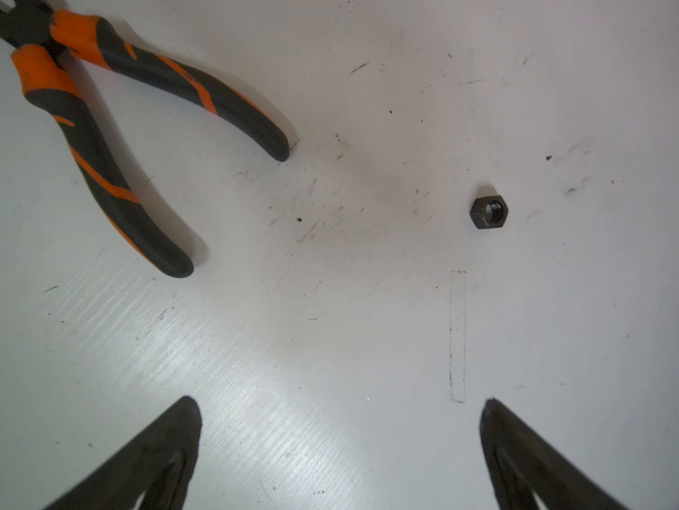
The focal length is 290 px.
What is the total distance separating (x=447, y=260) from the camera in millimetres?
199

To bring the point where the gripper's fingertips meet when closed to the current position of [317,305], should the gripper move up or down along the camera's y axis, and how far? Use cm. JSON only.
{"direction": "up", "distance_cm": 2.1}

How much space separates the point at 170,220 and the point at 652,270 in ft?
1.215

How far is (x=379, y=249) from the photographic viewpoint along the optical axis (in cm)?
18.8

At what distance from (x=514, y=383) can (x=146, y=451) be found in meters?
0.235

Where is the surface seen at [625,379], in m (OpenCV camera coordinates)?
(0.240, 0.098, 0.238)

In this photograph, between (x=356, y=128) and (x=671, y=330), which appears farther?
(x=671, y=330)

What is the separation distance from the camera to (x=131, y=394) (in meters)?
0.162

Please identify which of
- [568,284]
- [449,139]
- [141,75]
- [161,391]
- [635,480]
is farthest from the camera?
[635,480]

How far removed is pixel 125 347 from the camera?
16.0 cm

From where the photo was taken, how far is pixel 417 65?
18.8 cm

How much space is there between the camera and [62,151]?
0.489ft

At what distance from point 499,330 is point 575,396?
0.092 meters

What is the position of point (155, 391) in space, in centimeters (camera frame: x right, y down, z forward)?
(-10.6, 7.3, 16.4)

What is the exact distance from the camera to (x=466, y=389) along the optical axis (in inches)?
8.13

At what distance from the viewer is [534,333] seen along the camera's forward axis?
217 mm

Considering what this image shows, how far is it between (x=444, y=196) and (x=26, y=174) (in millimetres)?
238

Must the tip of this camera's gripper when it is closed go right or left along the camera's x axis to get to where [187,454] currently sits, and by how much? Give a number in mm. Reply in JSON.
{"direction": "left", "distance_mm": 47}

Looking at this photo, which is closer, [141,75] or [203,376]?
[141,75]

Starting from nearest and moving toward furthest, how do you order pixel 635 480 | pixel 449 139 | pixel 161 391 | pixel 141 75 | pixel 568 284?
1. pixel 141 75
2. pixel 161 391
3. pixel 449 139
4. pixel 568 284
5. pixel 635 480

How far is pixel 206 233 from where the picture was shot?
6.52 inches

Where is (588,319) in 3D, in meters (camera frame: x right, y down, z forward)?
(0.200, 0.048, 0.227)

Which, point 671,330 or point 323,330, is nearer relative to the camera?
point 323,330

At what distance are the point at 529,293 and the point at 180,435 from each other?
0.231 meters

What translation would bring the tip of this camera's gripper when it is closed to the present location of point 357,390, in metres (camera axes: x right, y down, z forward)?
(0.012, 0.033, 0.095)

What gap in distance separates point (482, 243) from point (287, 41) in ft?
0.581

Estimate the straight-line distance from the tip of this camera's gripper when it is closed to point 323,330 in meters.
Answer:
0.089
